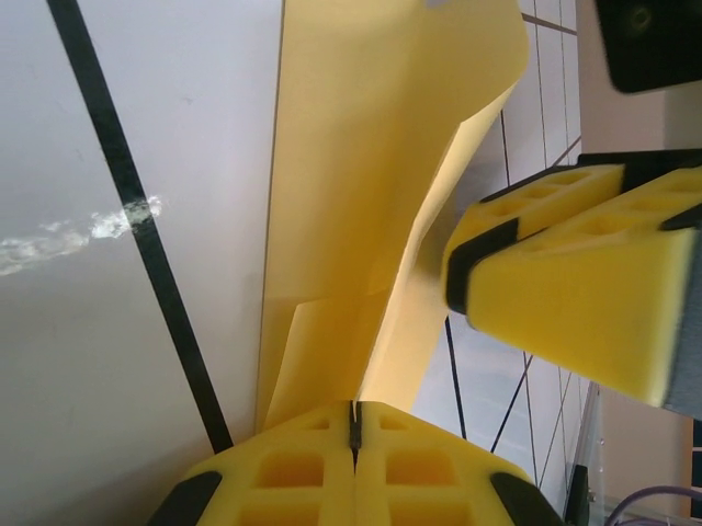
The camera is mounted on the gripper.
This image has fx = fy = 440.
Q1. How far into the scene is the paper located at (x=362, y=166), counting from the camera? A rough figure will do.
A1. I'd say 0.11 metres.

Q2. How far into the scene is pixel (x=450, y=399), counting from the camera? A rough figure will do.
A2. I'd say 0.17 metres.

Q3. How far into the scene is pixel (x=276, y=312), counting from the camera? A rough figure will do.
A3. I'd say 0.09 metres.

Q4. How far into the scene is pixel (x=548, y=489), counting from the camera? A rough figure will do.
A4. I'd say 0.33 metres.

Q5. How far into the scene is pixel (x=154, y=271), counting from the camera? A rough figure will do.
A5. I'd say 0.07 metres.

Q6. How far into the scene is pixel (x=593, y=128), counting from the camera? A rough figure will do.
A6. I'd say 0.49 metres.

